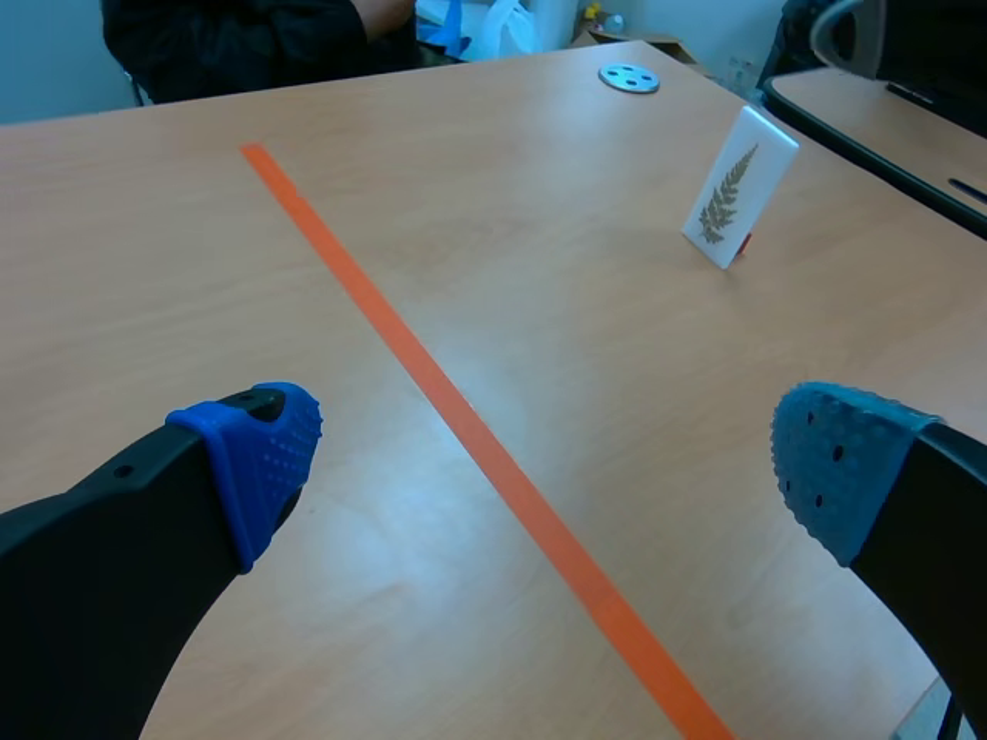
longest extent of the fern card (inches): 4.2
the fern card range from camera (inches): 16.7
